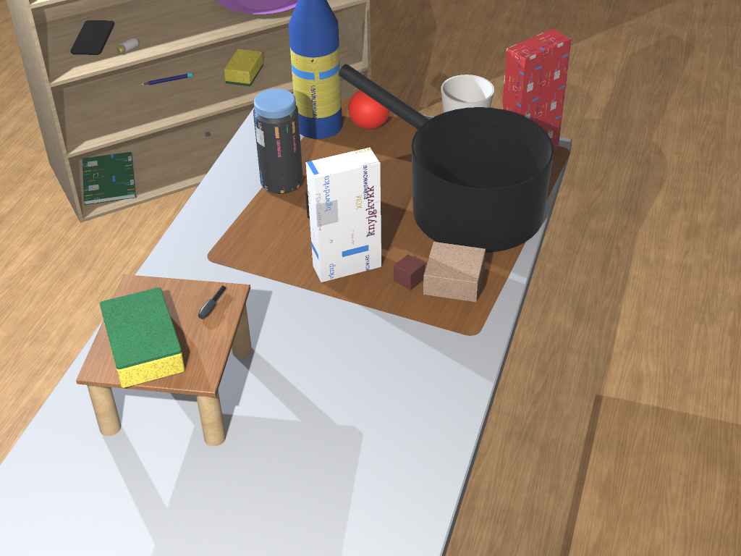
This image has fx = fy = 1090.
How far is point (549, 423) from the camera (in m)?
2.114
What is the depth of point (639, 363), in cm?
223.0
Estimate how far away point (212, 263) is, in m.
1.537
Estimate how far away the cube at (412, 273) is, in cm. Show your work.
Physical size ≈ 4.4 cm
Opposite edges: (395, 264), (422, 279)
Size in pixels = √((422 - 395)² + (279 - 264)²) = 31 px
Distance = focal length · physical size / size in pixels = 1090 · 4.4 / 31 = 154.7 cm
